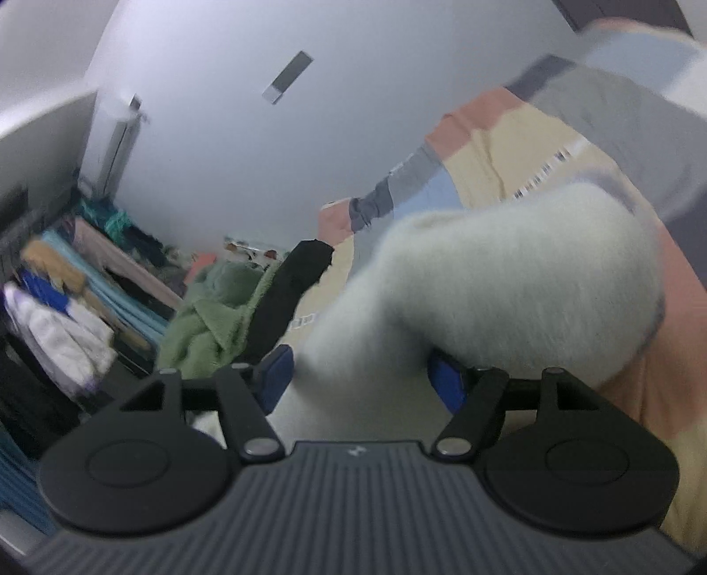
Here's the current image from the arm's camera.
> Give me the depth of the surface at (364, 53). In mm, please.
1402 millimeters from the camera.
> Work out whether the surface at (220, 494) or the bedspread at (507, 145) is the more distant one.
Looks like the bedspread at (507, 145).
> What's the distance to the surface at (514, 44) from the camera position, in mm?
Its depth is about 1244 millimeters.
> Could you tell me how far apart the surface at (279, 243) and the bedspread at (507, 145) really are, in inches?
Around 74.1 inches, point to point.
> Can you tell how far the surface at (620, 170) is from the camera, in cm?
Close to 27.3 centimeters.
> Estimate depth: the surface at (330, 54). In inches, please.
The surface at (330, 54) sits about 55.7 inches away.
